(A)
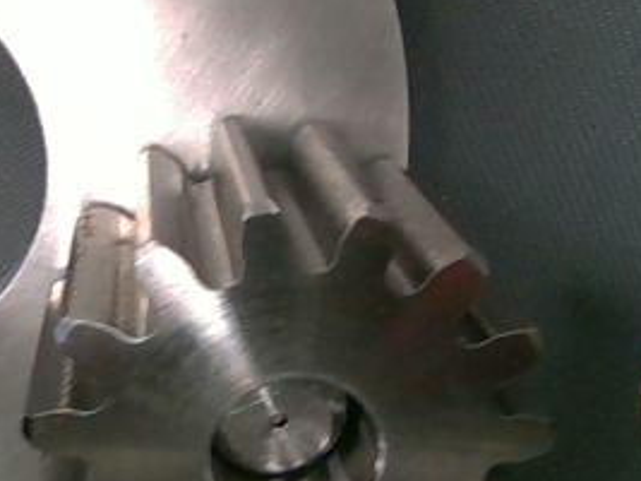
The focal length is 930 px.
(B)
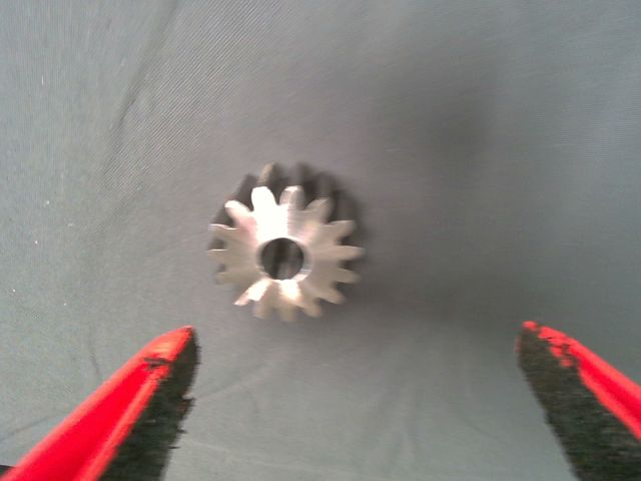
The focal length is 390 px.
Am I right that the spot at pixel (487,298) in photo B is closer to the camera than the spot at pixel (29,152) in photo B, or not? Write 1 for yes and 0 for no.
0
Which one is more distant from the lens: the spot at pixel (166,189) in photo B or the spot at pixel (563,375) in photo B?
The spot at pixel (166,189) in photo B
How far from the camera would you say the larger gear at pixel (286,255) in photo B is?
0.145m
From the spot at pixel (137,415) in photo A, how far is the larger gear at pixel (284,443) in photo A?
0.018m
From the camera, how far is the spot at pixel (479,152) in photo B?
0.143m
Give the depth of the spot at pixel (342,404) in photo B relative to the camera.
0.196m
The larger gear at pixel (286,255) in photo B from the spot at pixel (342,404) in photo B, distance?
0.096m
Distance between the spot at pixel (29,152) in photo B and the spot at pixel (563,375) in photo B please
0.182m
